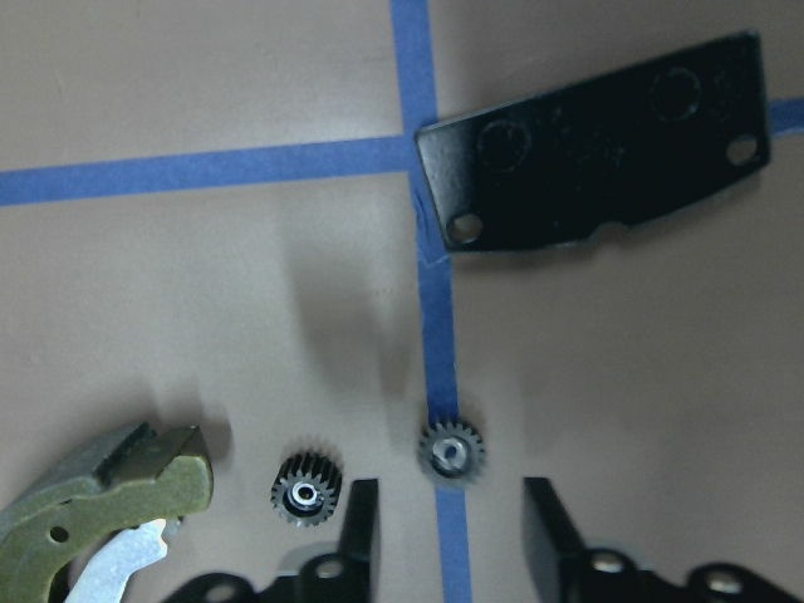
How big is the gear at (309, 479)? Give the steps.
Physical size ≈ 2.3 cm
Opposite edges: (295, 523), (318, 454)
Apparent size = √((318 − 295)² + (523 − 454)²) = 73 px
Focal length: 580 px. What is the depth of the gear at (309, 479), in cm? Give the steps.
Distance = focal length × physical size ÷ apparent size = 580 × 2.3 ÷ 73 = 18.3 cm
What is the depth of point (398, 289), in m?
0.18
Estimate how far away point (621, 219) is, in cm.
15.9
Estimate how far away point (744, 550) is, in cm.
20.0
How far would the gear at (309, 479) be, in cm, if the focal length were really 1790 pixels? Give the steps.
Distance = focal length × physical size ÷ apparent size = 1790 × 2.3 ÷ 73 = 56.4 cm
